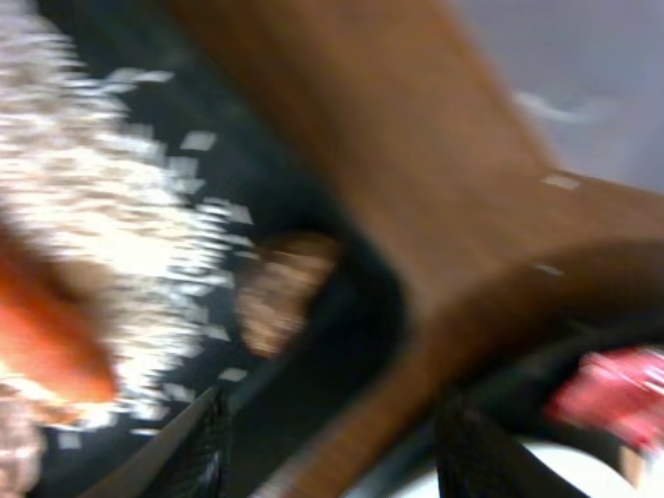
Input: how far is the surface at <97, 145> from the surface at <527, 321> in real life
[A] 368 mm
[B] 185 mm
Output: [B]
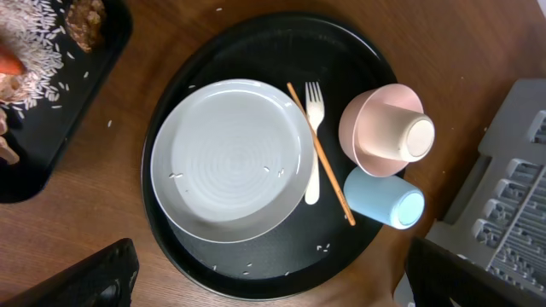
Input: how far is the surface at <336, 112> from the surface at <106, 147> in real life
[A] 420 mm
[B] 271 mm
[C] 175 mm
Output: [B]
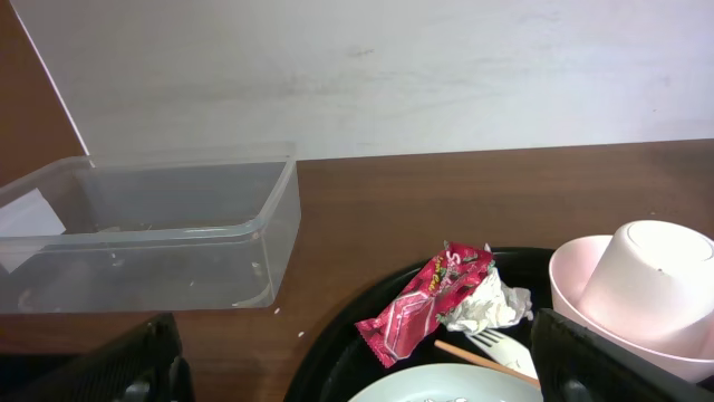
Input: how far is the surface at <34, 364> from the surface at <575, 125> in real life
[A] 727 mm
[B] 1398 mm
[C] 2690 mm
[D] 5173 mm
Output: [A]
